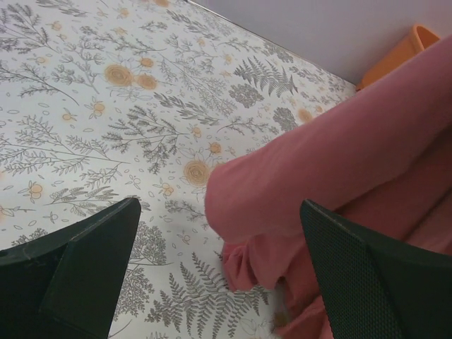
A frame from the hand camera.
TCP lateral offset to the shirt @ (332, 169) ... 75 mm right.
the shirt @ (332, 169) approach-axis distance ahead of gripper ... 37 mm.
